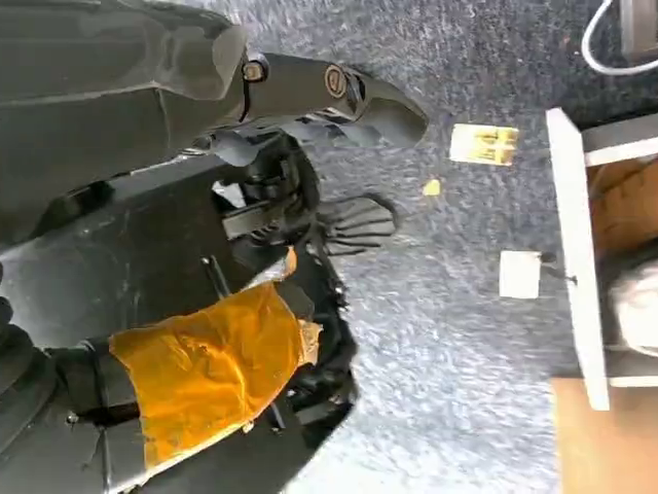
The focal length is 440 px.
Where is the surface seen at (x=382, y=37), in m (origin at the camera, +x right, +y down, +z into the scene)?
(0.069, -0.271, 0.577)

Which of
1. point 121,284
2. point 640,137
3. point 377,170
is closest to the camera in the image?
point 121,284

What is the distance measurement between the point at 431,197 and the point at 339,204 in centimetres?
14.2

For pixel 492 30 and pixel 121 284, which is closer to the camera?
pixel 121 284

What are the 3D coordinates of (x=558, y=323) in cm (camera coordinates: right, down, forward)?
(36.0, 12.0, 70.0)

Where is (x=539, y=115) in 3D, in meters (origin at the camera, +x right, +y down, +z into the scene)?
(0.266, -0.166, 0.569)

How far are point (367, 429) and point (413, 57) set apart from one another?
2.394ft

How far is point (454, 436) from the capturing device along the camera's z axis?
0.874 meters

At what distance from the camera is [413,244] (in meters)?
0.704

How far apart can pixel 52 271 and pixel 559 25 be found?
22.51 inches

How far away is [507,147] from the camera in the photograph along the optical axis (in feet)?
1.962

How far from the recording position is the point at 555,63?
538 mm

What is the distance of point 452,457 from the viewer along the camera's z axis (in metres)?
0.904

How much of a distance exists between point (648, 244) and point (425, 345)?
1.205ft

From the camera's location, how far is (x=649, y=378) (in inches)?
22.65

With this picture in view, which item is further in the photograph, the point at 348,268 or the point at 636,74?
the point at 348,268

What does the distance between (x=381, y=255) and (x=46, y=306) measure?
55.8 centimetres

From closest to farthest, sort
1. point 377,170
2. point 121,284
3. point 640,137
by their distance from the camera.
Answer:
1. point 121,284
2. point 640,137
3. point 377,170

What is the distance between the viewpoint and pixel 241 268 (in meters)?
0.304

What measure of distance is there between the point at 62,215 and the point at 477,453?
0.896 metres

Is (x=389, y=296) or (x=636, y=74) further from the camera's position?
(x=389, y=296)

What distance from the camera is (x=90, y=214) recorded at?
0.754 feet

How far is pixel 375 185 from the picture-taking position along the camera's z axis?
0.676 meters
